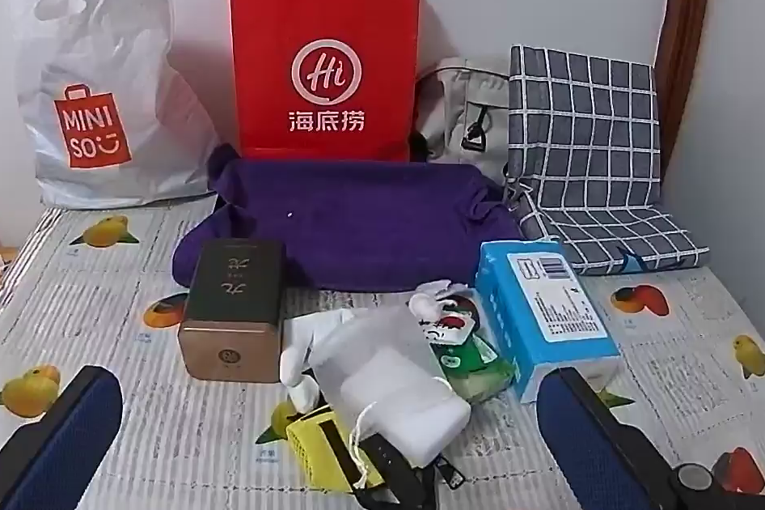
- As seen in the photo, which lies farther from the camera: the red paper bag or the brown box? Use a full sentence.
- Comparing how far the red paper bag and the brown box are from the camera, the farther is the red paper bag.
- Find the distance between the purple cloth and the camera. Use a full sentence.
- Seen from the camera, the purple cloth lies at a depth of 0.589 m.
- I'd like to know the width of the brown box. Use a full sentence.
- The brown box has a width of 0.078 m.
